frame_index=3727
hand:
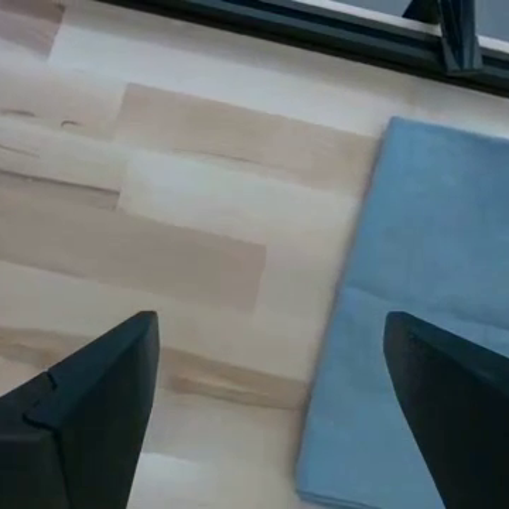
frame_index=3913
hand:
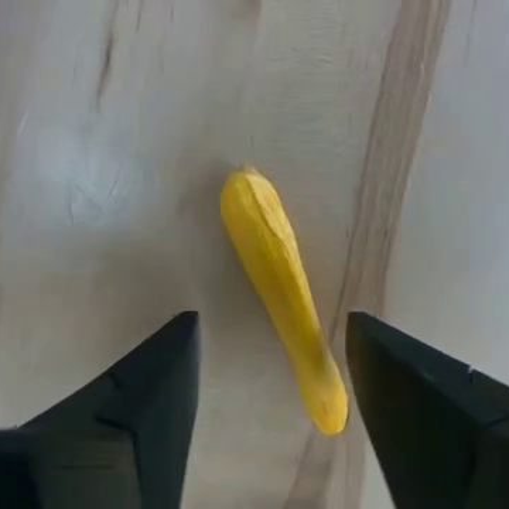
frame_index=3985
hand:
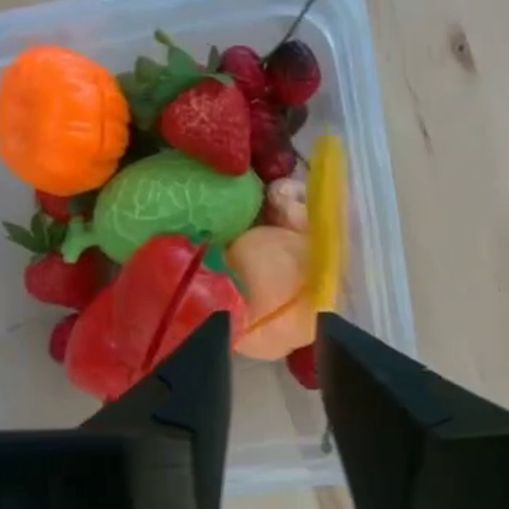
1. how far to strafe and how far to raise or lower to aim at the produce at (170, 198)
Left 3.6 centimetres, up 1.6 centimetres.
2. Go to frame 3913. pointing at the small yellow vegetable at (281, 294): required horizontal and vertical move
Left 0.1 centimetres, up 0.9 centimetres.
